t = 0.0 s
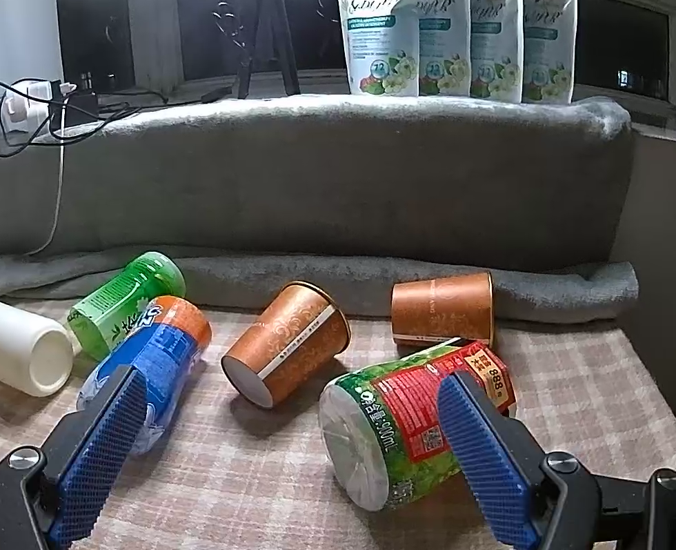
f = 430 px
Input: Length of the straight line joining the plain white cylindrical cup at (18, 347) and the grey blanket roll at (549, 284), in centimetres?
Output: 47.3
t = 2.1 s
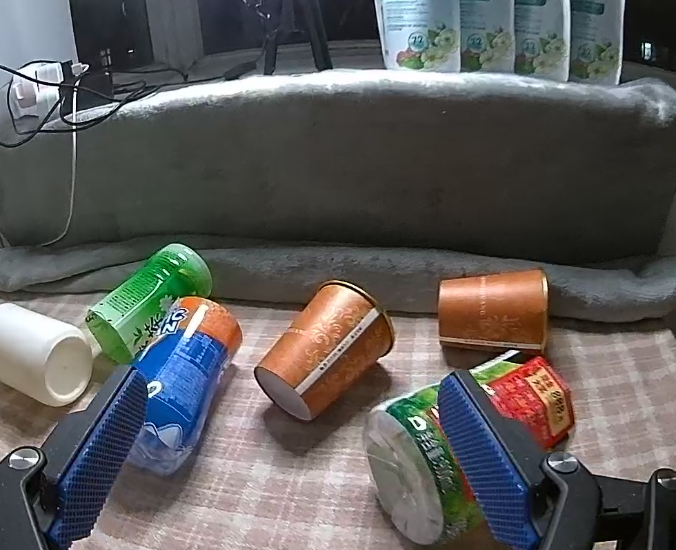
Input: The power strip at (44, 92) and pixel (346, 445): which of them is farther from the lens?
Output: power strip at (44, 92)
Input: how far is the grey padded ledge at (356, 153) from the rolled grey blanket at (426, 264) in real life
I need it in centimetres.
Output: 11.1
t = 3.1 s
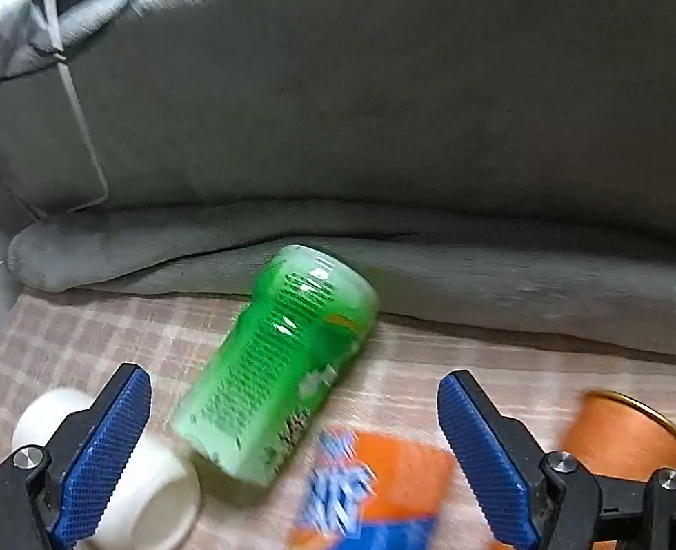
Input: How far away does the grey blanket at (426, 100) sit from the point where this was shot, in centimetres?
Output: 17.0
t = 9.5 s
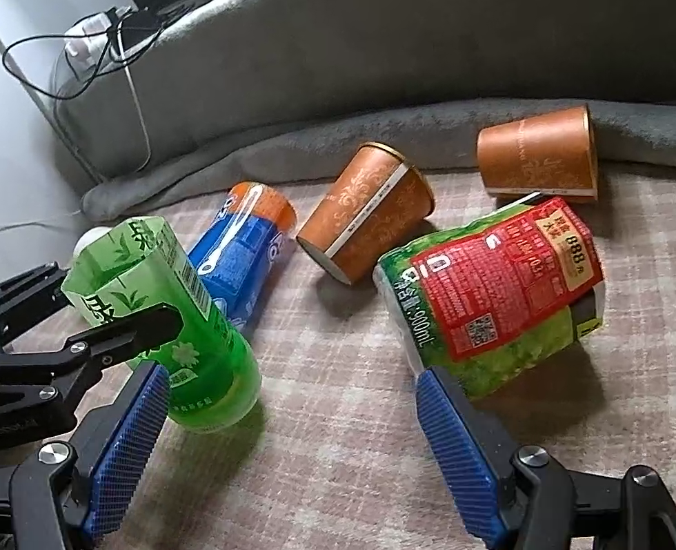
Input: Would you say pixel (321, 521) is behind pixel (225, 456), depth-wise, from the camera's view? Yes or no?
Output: no
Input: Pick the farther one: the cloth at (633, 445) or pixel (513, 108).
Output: pixel (513, 108)
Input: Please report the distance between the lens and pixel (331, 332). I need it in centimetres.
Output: 28.3
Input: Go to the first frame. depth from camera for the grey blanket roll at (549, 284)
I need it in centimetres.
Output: 37.3
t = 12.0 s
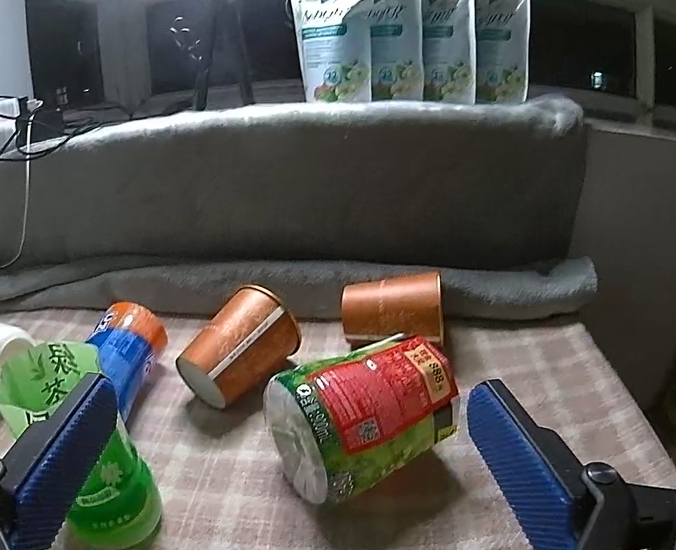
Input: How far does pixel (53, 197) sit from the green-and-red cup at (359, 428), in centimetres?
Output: 43.4
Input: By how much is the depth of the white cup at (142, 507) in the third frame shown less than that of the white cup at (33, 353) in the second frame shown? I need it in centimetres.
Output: 9.6
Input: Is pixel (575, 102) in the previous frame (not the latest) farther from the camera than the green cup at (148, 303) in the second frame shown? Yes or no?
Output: no
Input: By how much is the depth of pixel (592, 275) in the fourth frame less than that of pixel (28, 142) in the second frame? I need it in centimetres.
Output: 21.3
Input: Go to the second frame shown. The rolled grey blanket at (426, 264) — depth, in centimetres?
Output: 36.1
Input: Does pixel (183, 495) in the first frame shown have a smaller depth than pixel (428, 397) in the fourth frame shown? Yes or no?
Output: no
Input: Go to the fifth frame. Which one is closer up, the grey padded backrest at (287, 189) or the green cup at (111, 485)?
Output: green cup
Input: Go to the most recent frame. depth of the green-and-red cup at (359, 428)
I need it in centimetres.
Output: 20.3
